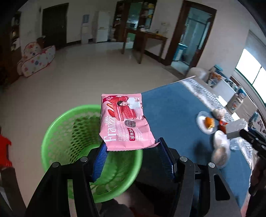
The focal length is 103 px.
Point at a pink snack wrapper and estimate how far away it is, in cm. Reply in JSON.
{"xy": [126, 123], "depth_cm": 13.2}
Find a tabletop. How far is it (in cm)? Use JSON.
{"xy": [174, 117], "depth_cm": 29.3}
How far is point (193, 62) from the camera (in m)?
1.88
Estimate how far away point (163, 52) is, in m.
2.34
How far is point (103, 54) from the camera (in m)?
2.32
